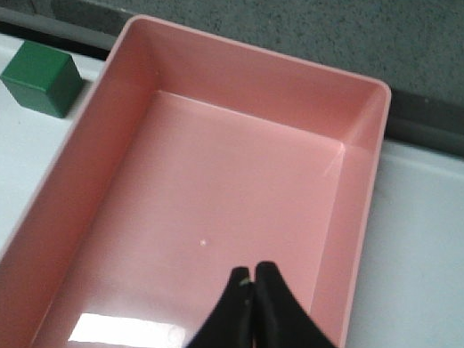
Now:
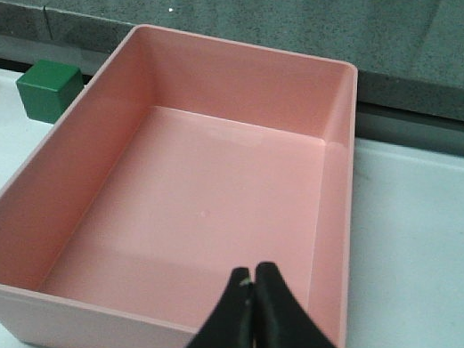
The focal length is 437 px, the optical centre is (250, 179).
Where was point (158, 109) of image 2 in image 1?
[163, 94]
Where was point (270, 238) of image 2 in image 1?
hidden
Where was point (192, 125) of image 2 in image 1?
[199, 120]
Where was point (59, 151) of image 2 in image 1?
[45, 210]
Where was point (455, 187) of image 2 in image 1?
out of view
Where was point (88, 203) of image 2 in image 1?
[86, 227]
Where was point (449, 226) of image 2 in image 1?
[463, 264]
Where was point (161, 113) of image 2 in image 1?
[166, 101]
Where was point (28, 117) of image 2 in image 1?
[19, 103]
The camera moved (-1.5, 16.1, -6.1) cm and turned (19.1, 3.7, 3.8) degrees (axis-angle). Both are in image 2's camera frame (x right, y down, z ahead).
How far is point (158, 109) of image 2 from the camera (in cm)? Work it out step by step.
Match in image 1: (163, 94)
Lens distortion: small
With the camera's turn undone = (163, 94) rotated by (-19.1, -3.7, -3.8) degrees = (133, 248)
Disparity in y = 248 - 109 = 139 px
Pixels from centre = 248 - 179 = 69 px
Depth = (focal length * move down - pixels from centre * move ahead) / disparity = (437 * 16.1 - 69 * (-6.1)) / 139 = (7035.7 - (-420.9)) / 139 = 7456.6 / 139 = 53.6 cm
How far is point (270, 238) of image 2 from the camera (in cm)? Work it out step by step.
Match in image 1: hidden, so can't triangulate
Depth: about 41.9 cm
